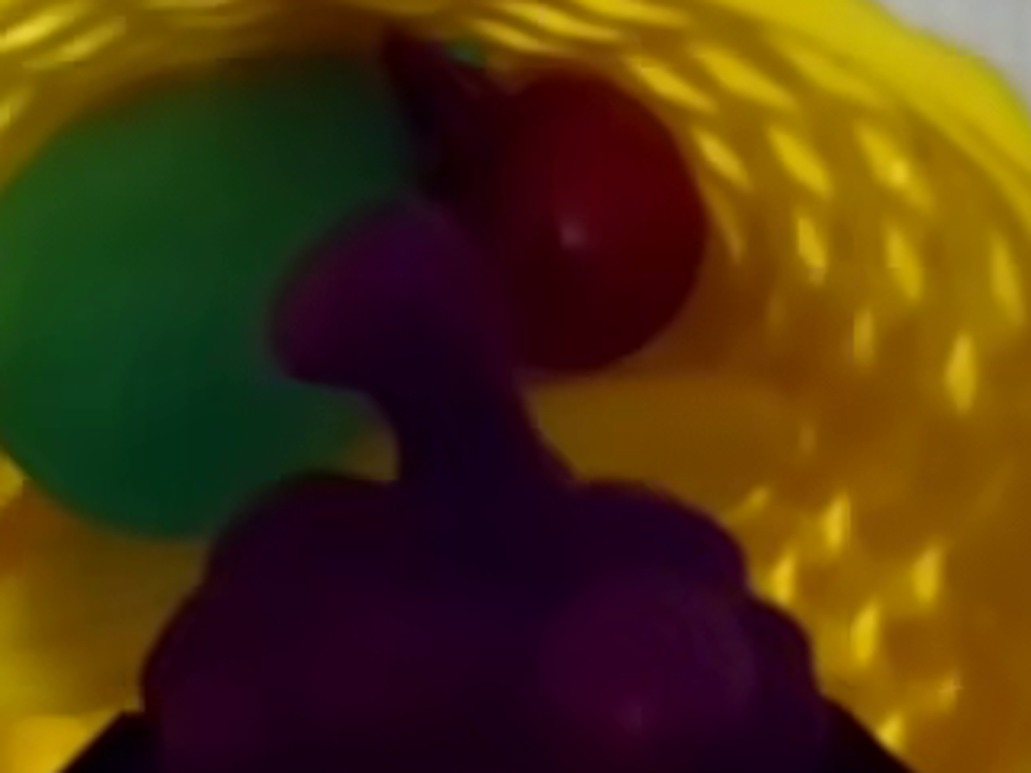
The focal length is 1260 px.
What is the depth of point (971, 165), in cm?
14.5
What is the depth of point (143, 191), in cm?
16.0
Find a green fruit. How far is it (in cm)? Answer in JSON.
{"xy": [143, 233], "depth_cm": 16.0}
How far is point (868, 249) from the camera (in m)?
0.177
